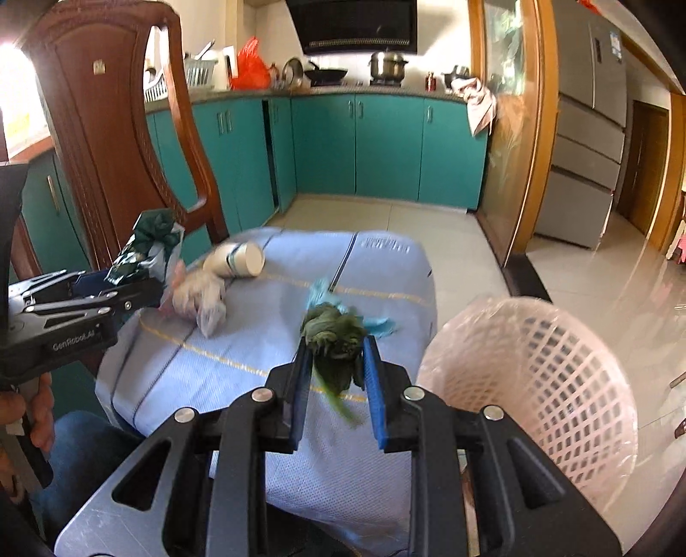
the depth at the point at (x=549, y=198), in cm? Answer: ~119.5 cm
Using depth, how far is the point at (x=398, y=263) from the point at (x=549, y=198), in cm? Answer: ~151.8 cm
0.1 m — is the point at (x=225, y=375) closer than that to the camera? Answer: No
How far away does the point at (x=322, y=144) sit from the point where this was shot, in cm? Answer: ~152.6 cm
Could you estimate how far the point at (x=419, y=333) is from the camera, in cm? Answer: ~29.3 cm
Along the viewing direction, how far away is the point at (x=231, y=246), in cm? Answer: ~41.9 cm
